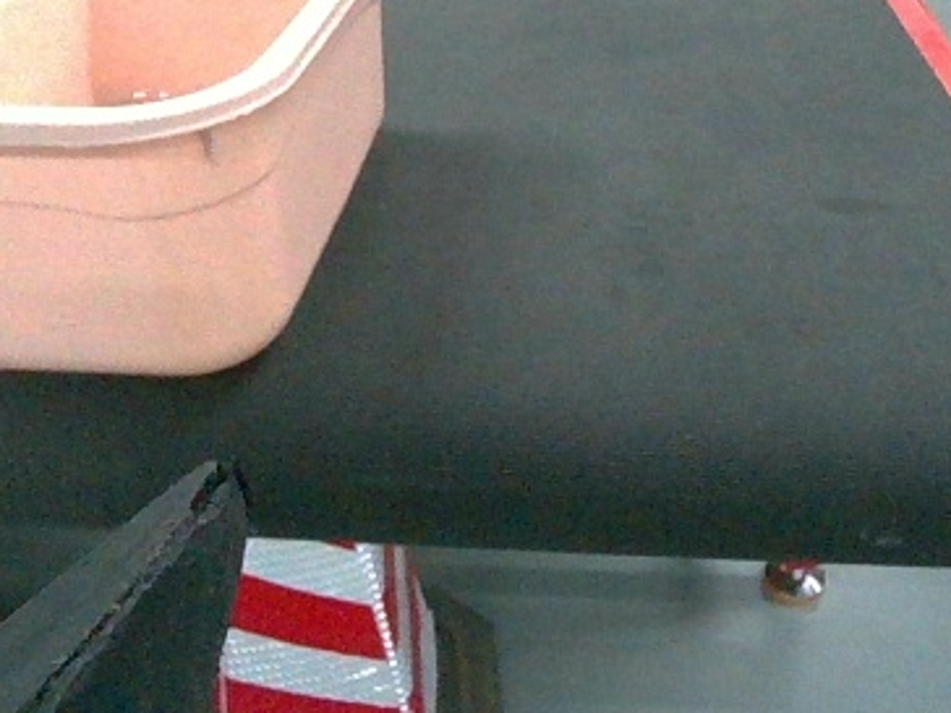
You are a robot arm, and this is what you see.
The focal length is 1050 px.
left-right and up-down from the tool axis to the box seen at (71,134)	Left 19.0 cm, then down 7.9 cm.
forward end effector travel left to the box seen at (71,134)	26.3 cm.
